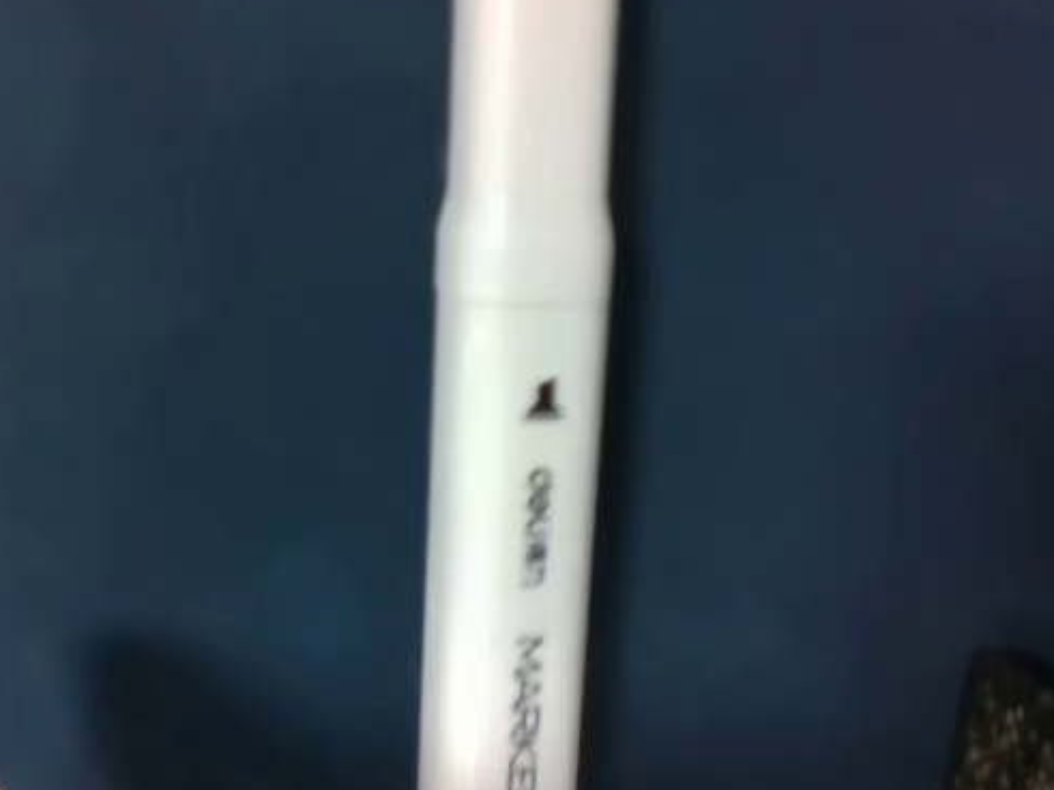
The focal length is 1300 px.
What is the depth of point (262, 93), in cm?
13.0
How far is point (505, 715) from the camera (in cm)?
12.9
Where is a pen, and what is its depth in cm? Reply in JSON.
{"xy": [524, 445], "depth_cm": 12.2}
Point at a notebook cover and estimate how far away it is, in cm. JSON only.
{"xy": [108, 335], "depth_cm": 13.8}
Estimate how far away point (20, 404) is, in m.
0.140
